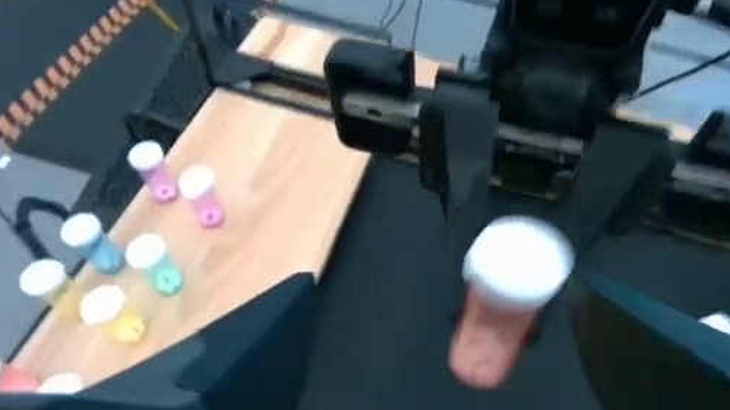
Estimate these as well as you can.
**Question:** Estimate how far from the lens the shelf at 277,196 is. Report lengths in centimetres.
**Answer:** ~47.5 centimeters

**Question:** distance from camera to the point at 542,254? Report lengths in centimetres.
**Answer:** ~13.3 centimeters

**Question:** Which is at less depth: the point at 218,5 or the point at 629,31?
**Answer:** the point at 629,31

